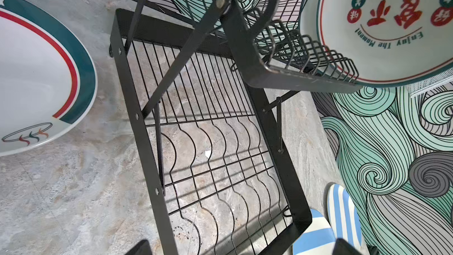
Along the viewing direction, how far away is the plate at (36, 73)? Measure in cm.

23.3 cm.

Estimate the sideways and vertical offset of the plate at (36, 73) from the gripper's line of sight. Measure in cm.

Slide 25.6 cm left and 5.0 cm up.

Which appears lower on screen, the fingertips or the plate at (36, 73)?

The fingertips are lower in the photo.

